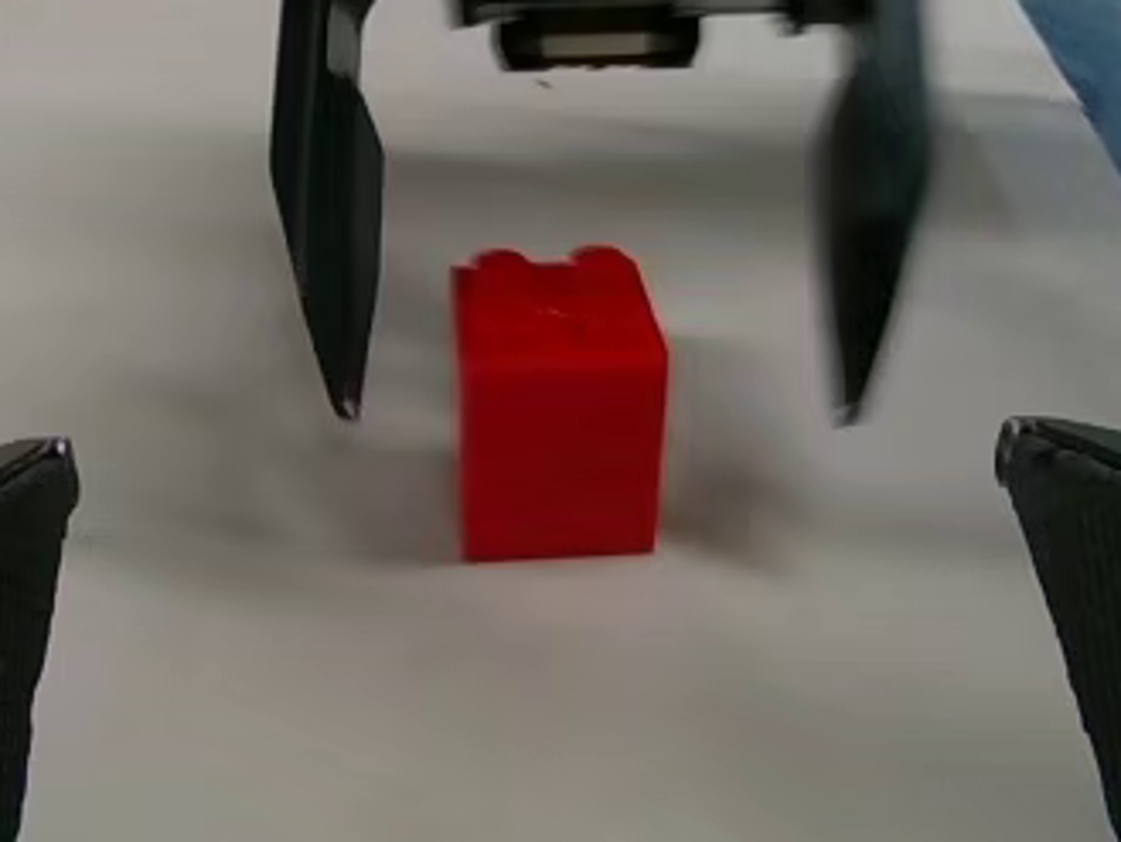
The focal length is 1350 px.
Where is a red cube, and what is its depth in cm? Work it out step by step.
Position in the image: (560, 410)
Opposite edges: (557, 261), (569, 557)
Apparent size = sqrt((569 - 557)**2 + (557 - 261)**2) = 296 px
Real size ~ 4.6 cm
Distance from the camera = focal length * real size / apparent size = 1350 * 4.6 / 296 = 21.0 cm
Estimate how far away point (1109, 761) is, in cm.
8.9
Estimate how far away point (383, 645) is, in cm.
19.9
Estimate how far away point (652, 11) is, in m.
0.234
